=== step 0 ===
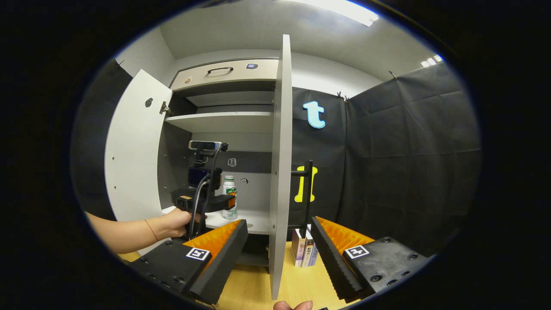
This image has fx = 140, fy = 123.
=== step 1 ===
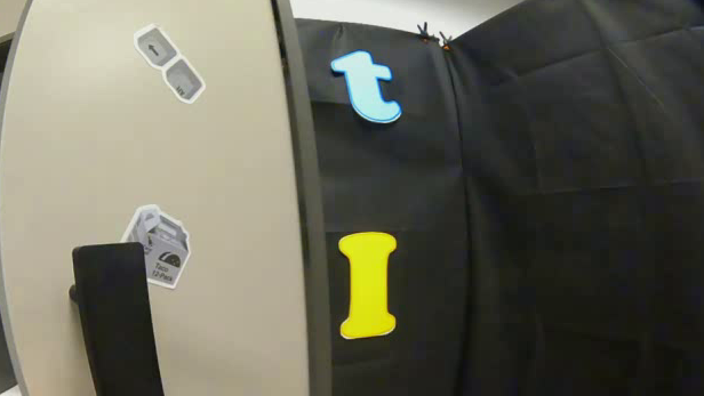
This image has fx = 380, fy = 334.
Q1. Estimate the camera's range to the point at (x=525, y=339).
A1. approx. 92.6 cm

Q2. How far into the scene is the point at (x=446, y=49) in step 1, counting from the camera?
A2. approx. 132.6 cm

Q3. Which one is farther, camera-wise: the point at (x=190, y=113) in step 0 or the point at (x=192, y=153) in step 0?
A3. the point at (x=192, y=153) in step 0

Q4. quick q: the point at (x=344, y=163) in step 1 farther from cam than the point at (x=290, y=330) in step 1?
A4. yes

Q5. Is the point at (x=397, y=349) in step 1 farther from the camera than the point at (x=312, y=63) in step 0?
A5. no

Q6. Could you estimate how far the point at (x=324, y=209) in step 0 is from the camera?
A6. approx. 110.6 cm

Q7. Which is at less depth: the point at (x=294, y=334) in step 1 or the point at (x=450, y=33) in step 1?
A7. the point at (x=294, y=334) in step 1

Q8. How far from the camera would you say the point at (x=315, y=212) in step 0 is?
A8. approx. 109.4 cm

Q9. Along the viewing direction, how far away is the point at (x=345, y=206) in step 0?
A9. approx. 105.2 cm

